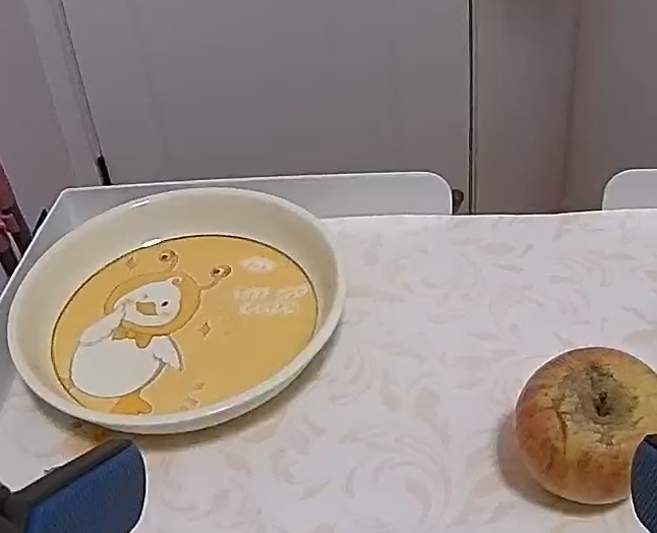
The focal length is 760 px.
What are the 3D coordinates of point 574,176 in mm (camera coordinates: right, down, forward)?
(479, -177, 1427)

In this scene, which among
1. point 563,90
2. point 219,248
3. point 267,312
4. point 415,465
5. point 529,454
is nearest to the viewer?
point 529,454

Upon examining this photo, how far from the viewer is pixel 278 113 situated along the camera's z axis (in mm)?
1465

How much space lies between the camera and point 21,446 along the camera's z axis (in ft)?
1.278

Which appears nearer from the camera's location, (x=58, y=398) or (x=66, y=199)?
(x=58, y=398)

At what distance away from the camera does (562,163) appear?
1488 mm

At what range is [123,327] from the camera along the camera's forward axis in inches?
17.90

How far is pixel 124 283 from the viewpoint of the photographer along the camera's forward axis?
48.5 centimetres

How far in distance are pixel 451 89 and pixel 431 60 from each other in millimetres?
70

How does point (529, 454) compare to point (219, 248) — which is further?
point (219, 248)

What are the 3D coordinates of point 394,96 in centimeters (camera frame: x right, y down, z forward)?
(12.2, -32.4, 142.0)

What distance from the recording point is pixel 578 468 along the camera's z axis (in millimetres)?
301

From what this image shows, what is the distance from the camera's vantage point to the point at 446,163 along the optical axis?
151.2cm

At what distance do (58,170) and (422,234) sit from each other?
1.184 meters

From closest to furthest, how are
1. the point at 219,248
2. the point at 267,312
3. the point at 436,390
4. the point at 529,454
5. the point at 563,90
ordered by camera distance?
the point at 529,454 → the point at 436,390 → the point at 267,312 → the point at 219,248 → the point at 563,90

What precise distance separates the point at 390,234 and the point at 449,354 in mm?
114

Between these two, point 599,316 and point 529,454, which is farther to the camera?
point 599,316

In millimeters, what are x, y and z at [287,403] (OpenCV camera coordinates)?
(-23, 74, 406)

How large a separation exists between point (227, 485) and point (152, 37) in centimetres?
117.8

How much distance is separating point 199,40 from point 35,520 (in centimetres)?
136.3

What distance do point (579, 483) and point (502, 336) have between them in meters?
0.134

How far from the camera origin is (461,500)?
0.345 metres

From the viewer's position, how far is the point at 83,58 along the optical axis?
4.613 ft
